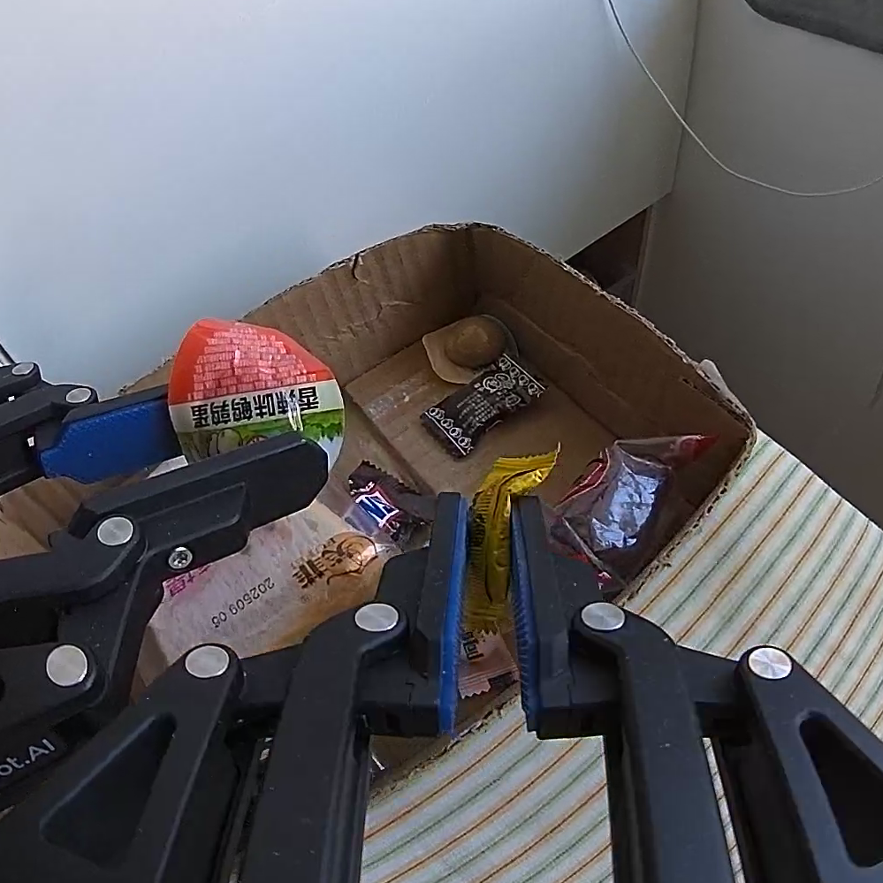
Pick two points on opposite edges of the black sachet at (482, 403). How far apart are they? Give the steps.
Actual span ≈ 5.0 cm
Opposite edges: (438, 438), (527, 370)
Span in the image = √((527 − 438)² + (438 − 370)²) = 112 px
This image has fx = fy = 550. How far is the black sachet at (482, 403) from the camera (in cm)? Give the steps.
Depth = focal length × actual span / span in the image = 550 × 5.0 / 112 = 24.6 cm
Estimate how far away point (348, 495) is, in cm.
21.8
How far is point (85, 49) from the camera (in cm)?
15.5
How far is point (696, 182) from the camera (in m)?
0.551
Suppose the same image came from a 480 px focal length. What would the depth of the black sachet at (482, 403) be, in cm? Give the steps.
Depth = focal length × actual span / span in the image = 480 × 5.0 / 112 = 21.4 cm
